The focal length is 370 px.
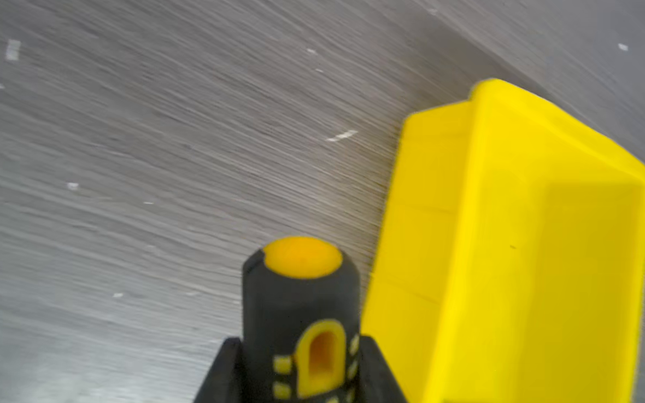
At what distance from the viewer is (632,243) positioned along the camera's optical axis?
0.283 meters

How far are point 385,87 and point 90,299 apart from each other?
0.221 meters

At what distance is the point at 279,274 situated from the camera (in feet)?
0.241

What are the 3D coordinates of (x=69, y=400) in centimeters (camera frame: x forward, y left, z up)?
(18.4, 12.7, -9.2)

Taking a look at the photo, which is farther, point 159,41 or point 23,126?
point 159,41

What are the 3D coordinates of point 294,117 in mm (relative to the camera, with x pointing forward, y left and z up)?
(231, 19, 51)

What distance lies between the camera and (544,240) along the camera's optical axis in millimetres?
334

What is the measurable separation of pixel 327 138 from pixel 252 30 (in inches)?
3.17

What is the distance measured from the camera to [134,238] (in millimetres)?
192

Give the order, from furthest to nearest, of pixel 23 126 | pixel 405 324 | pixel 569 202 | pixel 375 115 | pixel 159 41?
pixel 569 202, pixel 375 115, pixel 405 324, pixel 159 41, pixel 23 126

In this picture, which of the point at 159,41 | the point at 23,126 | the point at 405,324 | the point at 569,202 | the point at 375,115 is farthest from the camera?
the point at 569,202

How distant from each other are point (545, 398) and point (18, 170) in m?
0.378

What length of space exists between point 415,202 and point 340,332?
17.0 cm

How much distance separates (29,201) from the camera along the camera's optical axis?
16.8 cm

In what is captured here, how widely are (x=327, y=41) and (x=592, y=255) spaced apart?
0.816 ft

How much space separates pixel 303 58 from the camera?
0.232 meters

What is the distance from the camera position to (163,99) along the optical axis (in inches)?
7.62

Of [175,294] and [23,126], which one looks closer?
[23,126]

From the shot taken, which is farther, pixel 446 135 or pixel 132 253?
pixel 446 135

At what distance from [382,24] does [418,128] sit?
7.9 cm

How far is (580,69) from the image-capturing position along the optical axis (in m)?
0.377

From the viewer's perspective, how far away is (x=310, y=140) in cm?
23.7

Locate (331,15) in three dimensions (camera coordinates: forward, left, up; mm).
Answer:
(240, -6, 119)
